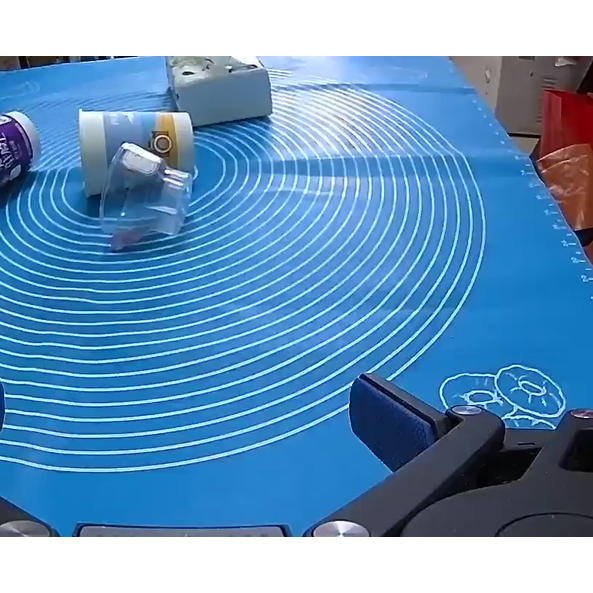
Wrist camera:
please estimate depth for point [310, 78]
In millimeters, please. Looking through the camera, point [310, 78] is about 587 mm away.
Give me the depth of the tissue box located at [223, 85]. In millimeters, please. Looking through the camera, the tissue box located at [223, 85] is about 471 mm away.
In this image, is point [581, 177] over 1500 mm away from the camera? no
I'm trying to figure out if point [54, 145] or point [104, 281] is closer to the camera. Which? Checking point [54, 145] against point [104, 281], the one with less depth is point [104, 281].
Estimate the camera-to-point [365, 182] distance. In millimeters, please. Point [365, 182] sits 414 mm from the camera.
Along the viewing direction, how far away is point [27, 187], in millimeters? From where the picture was taken, point [27, 187] is about 416 mm away.
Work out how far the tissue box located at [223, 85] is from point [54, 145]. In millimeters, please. distance from the tissue box located at [223, 85] to point [54, 145] is roughly 175 mm
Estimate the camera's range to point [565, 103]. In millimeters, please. Relative to the camera, point [565, 103] sits at a depth of 971 mm.
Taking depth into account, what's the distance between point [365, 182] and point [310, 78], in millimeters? The actual distance between point [365, 182] and point [310, 78] is close to 238 mm.
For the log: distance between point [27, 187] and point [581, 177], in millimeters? distance from point [27, 187] to point [581, 177] is roughly 715 mm
